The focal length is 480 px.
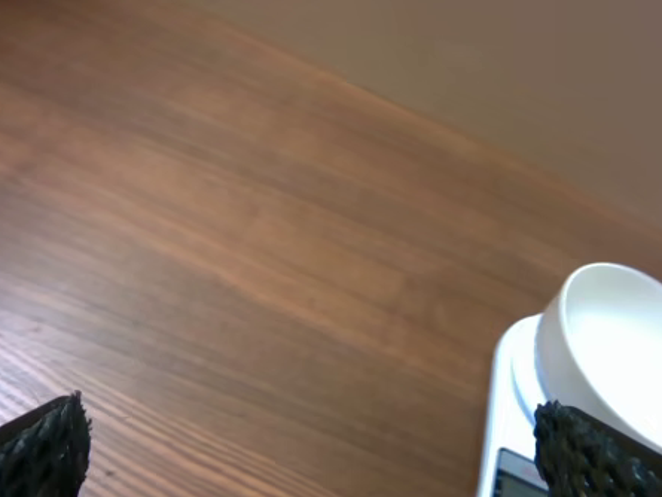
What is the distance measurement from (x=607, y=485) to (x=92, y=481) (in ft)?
1.055

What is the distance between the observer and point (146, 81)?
0.546 meters

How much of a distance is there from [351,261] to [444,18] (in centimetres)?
32.1

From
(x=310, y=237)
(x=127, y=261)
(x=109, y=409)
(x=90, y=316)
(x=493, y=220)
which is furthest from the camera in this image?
(x=493, y=220)

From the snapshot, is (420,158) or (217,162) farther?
(420,158)

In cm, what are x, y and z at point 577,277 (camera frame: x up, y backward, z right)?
(-2.5, -40.9, 20.9)

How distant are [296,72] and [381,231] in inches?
10.63

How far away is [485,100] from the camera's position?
0.628m

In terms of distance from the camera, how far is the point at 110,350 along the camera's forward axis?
0.357m

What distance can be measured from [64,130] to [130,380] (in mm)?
270

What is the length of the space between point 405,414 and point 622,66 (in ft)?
1.527

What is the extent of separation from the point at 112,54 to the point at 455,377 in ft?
1.689

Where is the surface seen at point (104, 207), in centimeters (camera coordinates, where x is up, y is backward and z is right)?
(3.7, -43.0, -20.3)

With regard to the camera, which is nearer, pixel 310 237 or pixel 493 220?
pixel 310 237

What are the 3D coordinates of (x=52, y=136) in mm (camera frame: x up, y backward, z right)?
(108, -460, -268)

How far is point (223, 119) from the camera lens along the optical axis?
54.6 cm

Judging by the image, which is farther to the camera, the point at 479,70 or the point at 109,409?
the point at 479,70

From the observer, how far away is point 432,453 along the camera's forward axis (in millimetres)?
384

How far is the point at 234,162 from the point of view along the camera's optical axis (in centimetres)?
51.0

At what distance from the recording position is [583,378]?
0.342m

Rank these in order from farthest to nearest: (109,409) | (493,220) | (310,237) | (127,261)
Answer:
(493,220) → (310,237) → (127,261) → (109,409)

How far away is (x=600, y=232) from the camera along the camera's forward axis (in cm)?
63.5

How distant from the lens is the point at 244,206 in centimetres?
47.9
